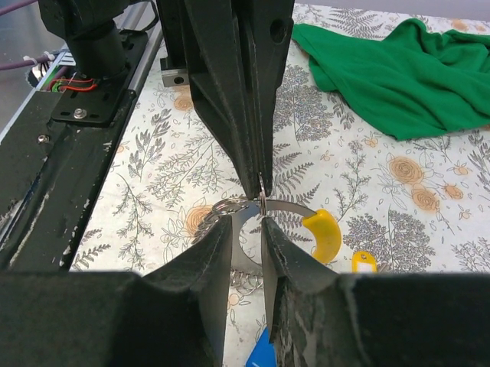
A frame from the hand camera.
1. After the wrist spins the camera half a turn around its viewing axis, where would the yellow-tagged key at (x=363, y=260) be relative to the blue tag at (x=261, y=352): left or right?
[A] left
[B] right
A
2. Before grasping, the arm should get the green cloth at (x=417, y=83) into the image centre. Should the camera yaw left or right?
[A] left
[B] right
B
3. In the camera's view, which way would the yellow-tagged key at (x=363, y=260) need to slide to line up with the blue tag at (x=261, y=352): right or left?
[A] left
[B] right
A
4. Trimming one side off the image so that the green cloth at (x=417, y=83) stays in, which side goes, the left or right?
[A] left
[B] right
A
